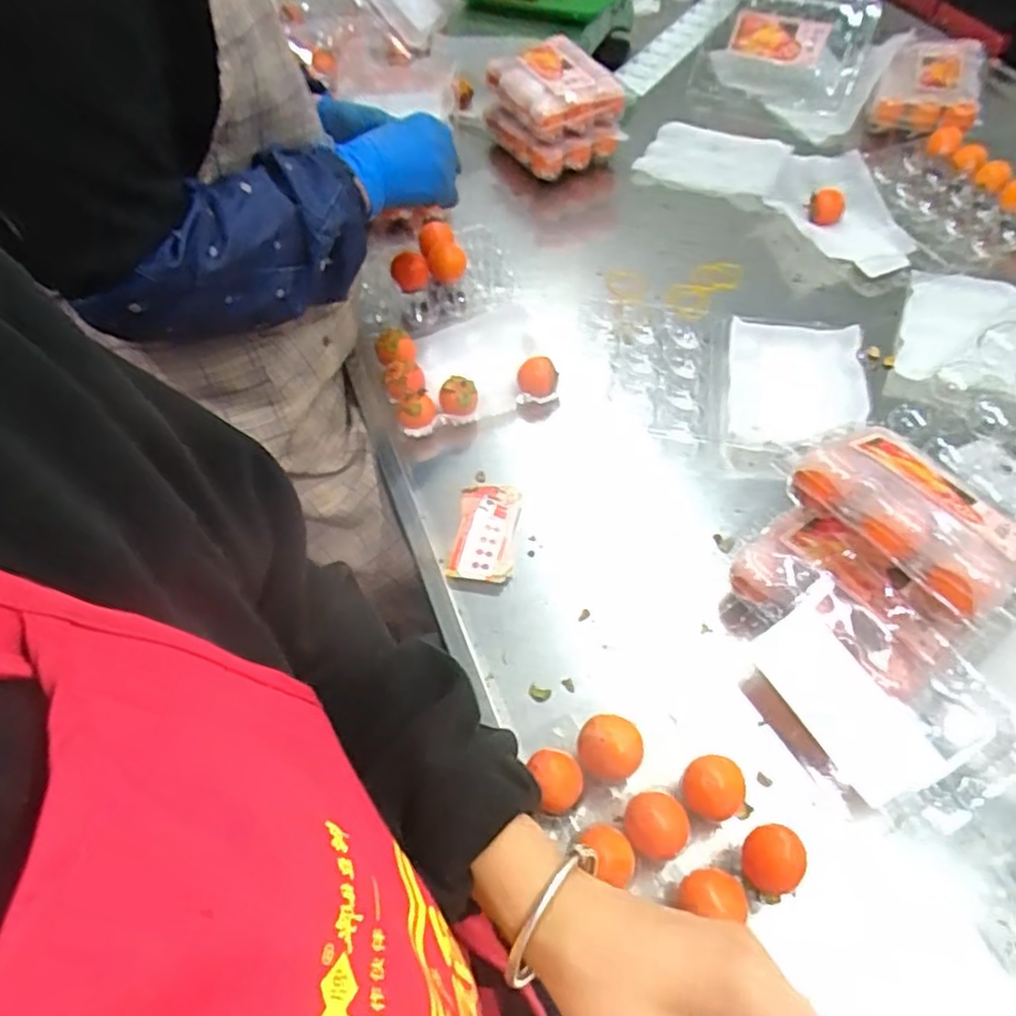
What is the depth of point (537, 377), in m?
0.745
